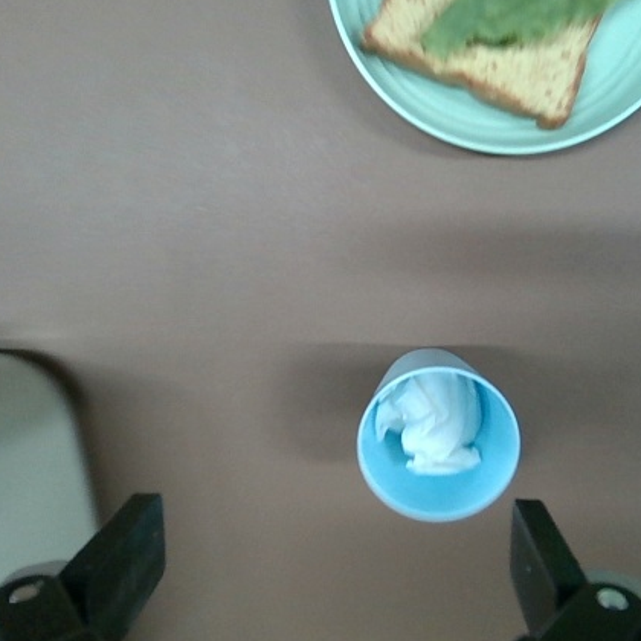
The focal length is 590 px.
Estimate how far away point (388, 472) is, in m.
0.307
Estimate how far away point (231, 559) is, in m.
0.383
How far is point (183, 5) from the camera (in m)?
0.328
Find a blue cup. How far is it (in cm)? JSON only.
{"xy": [450, 498], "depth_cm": 30.2}
